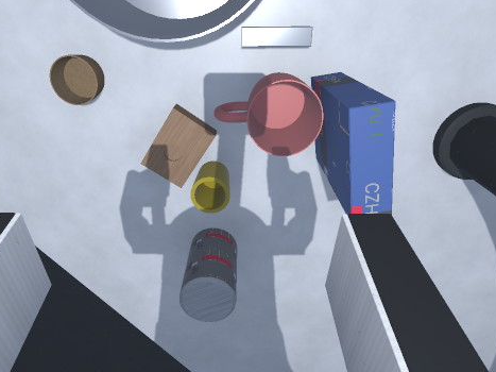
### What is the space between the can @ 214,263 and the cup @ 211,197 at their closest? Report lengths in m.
0.052 m

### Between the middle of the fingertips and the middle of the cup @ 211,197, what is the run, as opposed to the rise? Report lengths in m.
0.133 m

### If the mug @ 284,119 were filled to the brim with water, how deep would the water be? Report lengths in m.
0.089 m

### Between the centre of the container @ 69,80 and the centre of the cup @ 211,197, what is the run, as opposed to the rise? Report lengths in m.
0.191 m

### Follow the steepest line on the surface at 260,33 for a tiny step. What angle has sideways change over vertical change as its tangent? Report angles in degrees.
89 deg

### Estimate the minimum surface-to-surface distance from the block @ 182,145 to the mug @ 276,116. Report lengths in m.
0.029 m

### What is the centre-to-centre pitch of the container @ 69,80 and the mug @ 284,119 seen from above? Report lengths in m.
0.226 m

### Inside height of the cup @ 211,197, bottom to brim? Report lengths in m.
0.058 m

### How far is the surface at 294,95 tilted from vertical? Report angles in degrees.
90 deg

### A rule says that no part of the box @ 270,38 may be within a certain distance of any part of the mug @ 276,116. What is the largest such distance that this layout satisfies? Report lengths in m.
0.026 m

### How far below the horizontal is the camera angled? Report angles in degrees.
67 deg

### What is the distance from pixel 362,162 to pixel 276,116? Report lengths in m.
0.177 m

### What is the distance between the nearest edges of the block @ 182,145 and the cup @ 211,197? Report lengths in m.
0.007 m

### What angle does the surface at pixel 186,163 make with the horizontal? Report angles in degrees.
1 deg

